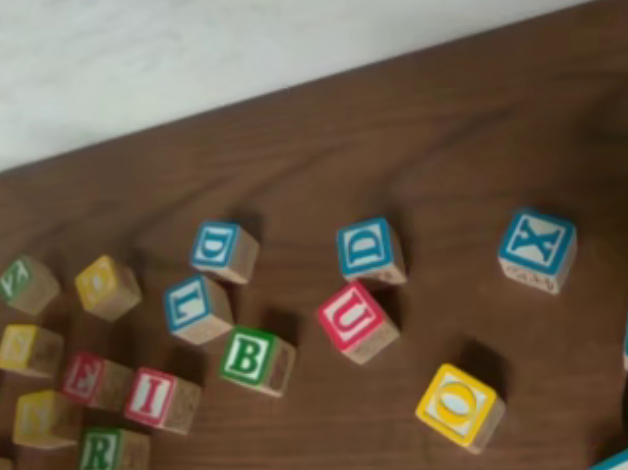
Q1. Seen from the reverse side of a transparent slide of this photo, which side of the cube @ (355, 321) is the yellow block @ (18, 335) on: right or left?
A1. Right.

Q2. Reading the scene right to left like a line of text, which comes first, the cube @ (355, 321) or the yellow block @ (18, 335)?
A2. The cube.

